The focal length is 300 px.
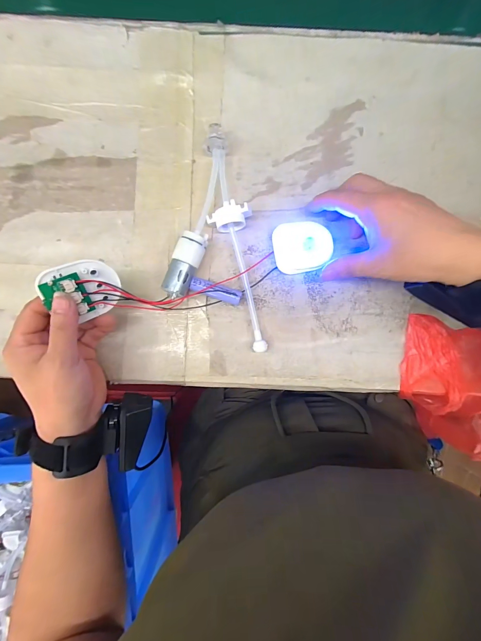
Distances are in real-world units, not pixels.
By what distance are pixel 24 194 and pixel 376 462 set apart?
1.447 ft

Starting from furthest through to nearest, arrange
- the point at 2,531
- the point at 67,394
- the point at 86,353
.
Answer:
the point at 2,531 → the point at 86,353 → the point at 67,394

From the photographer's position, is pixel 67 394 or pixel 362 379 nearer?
pixel 67 394

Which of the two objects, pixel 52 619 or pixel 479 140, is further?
pixel 479 140

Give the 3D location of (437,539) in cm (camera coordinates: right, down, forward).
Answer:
(10.9, 12.1, 16.7)

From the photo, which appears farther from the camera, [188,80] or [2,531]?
[2,531]

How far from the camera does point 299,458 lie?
0.321 m

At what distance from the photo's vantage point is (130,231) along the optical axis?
298 mm

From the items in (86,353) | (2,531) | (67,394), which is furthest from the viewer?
(2,531)

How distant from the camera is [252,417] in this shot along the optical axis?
385 millimetres

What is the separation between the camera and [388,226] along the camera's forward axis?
8.94 inches

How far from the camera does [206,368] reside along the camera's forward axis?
0.973 feet

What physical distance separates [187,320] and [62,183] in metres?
0.182

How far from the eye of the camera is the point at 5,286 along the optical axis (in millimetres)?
299

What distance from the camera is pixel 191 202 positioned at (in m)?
0.298

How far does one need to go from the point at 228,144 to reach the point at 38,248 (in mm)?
210

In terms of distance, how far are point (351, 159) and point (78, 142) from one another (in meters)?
0.269

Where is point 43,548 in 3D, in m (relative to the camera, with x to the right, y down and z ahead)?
(-0.157, 0.182, 0.242)

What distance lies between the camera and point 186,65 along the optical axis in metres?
0.285

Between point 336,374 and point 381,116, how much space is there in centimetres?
25.4

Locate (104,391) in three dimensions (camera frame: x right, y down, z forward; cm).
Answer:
(-12.4, 6.5, 27.6)

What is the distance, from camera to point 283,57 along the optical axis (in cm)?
28.4

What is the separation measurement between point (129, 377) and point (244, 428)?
0.162 m
